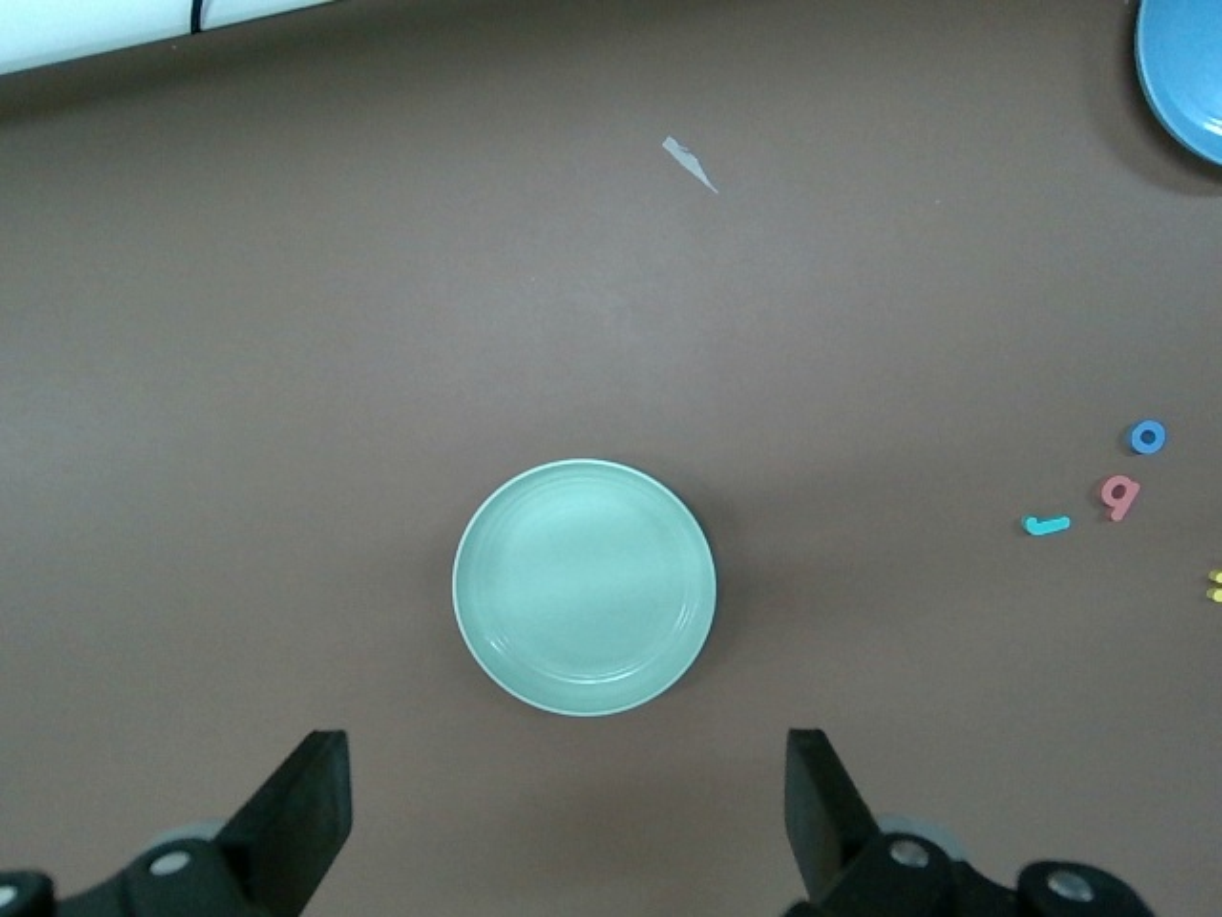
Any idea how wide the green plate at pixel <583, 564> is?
About 0.198 m.
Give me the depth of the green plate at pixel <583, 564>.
About 0.573 m.
